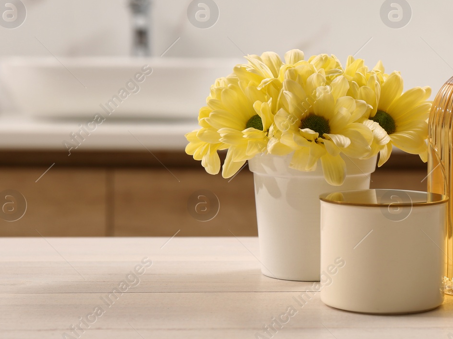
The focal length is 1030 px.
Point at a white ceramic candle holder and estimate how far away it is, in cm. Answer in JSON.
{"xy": [383, 250], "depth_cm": 63.7}
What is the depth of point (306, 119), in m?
0.684
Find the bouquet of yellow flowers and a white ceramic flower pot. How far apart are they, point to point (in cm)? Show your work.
Bouquet of yellow flowers: pixel (310, 114), depth ≈ 68.5 cm
White ceramic flower pot: pixel (295, 213), depth ≈ 71.0 cm
Offset in the image plane ≈ 6.9 cm
Depth offset = 71.0 - 68.5 = 2.5 cm
Distance = √(offset in the image plane² + depth offset²) = √(6.9² + 2.5²) = 7.3 cm
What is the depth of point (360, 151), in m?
0.678
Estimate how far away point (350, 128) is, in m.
0.680
